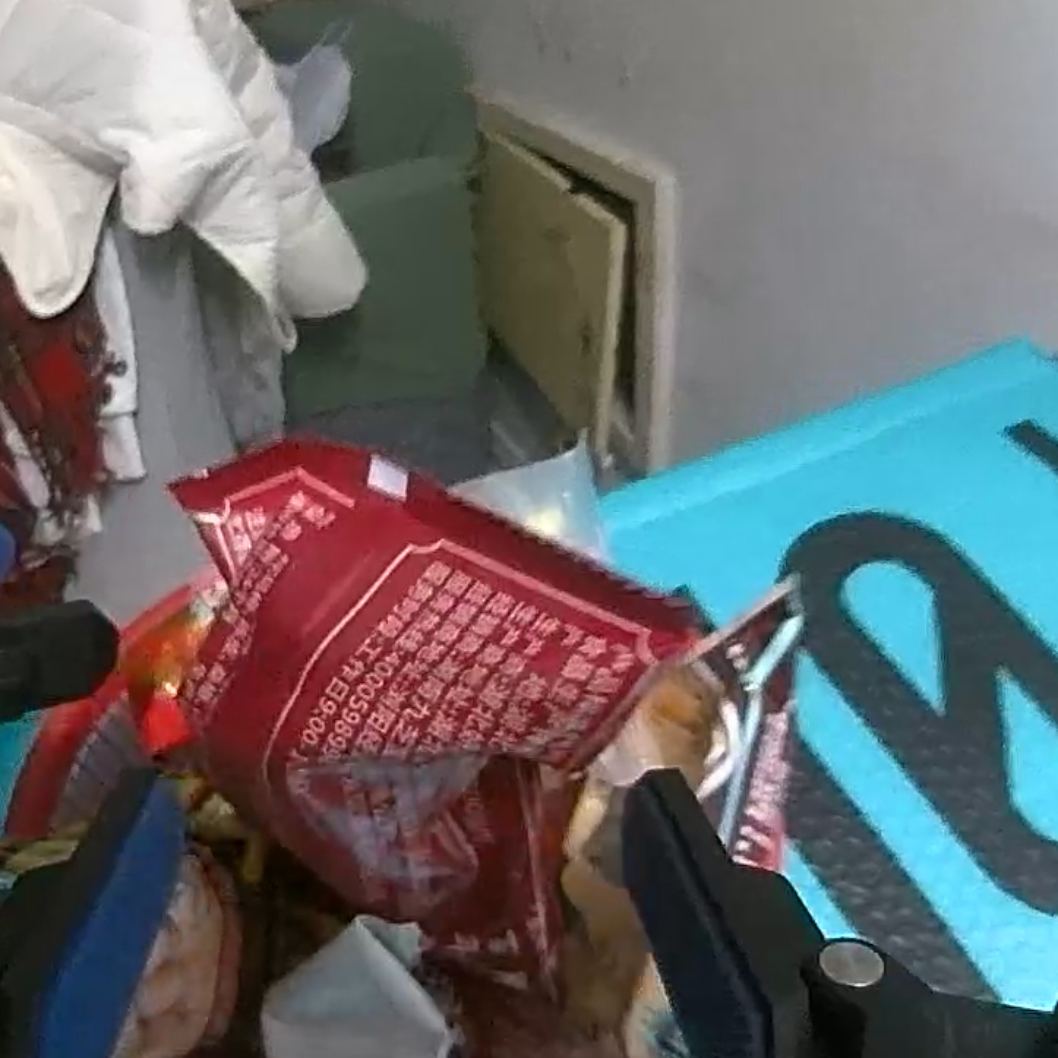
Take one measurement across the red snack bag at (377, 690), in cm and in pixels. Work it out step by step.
True span: about 6.2 cm
Edge pixels: (297, 858), (468, 500)
Span in pixels = sqrt((468 - 297)^2 + (858 - 500)^2) = 397 px
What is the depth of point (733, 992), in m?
0.074
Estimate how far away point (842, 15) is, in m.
0.479
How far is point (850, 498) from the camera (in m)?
0.310
